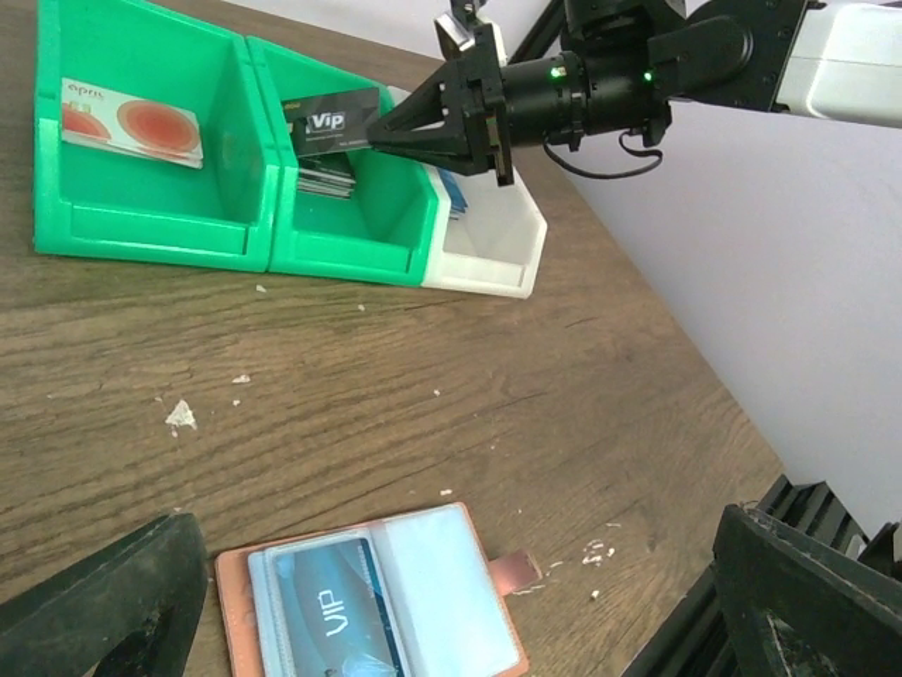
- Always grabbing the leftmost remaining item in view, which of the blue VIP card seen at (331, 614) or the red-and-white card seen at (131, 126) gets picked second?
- The blue VIP card.
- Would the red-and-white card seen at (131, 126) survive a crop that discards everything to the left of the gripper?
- No.
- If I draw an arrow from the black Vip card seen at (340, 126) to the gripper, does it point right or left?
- Right.
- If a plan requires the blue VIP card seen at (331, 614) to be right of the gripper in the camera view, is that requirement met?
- No.
